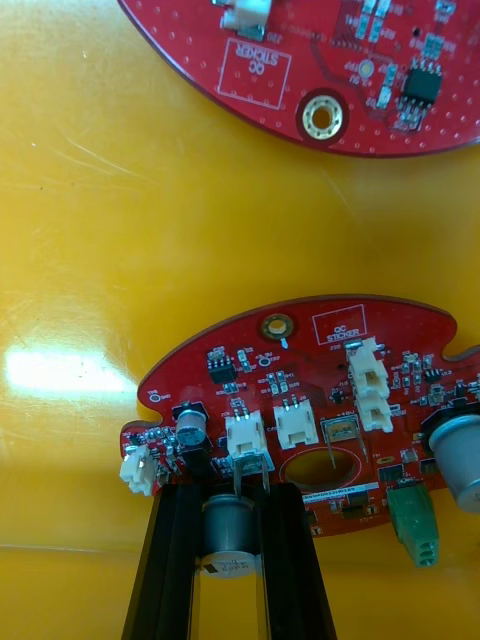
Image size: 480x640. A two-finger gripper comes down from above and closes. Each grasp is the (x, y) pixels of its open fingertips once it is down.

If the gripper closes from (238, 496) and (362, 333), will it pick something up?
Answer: No

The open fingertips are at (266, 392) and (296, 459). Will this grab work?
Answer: Yes

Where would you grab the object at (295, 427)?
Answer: [[248, 351], [306, 488]]

